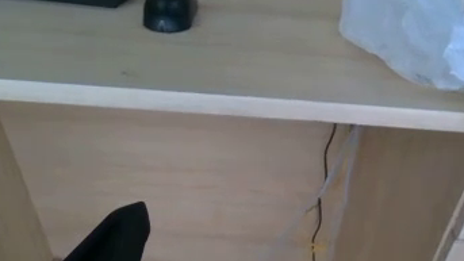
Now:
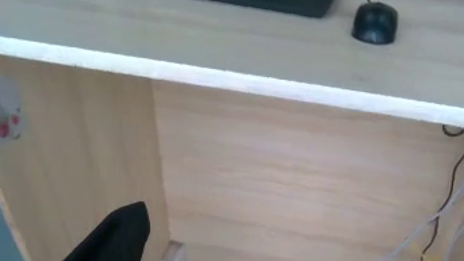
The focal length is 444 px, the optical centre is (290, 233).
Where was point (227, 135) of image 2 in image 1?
[87, 141]
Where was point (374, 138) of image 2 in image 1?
[240, 130]
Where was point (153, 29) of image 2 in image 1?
out of view
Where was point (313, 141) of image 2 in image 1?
[178, 138]
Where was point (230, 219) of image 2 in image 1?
hidden
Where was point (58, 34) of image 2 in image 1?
out of view
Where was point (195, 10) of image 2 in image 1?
out of view
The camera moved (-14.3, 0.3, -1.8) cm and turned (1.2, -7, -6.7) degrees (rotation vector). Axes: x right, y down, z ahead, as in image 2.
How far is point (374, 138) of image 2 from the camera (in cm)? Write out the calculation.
Same point in image 1: (240, 130)
Lens distortion: small
With the camera's turn undone = (240, 130) rotated by (-1.2, 7, 6.7) degrees = (306, 138)
Parallax in x = 306 − 374 = -68 px
Pixels from centre = 306 − 290 = 16 px
Depth = (focal length × move right − pixels from centre × move ahead) ÷ parallax = (444 × (-14.3) − 16 × (-1.8)) ÷ (-68) = (-6349.2 − (-28.8)) ÷ (-68) = -6320.4 ÷ (-68) = 92.9 cm
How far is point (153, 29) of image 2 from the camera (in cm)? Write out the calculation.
Same point in image 1: out of view, so can't triangulate
Depth ≈ 45.6 cm
